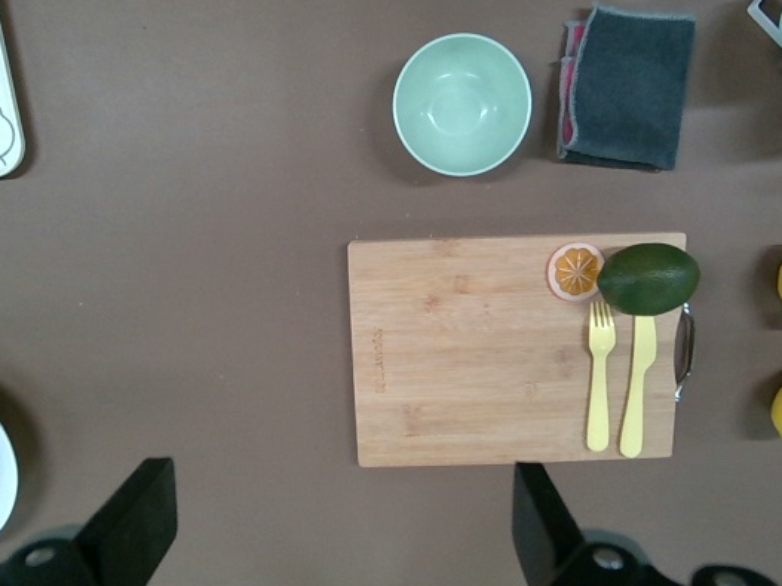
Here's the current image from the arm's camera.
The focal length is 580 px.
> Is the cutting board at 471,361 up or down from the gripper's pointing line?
Down.
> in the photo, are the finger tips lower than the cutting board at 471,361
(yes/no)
Yes.
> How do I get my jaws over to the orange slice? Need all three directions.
Right: 19.4 cm, then up: 1.3 cm, then forward: 39.5 cm.
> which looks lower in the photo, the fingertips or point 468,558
Point 468,558.
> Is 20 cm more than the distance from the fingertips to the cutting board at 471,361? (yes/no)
No.
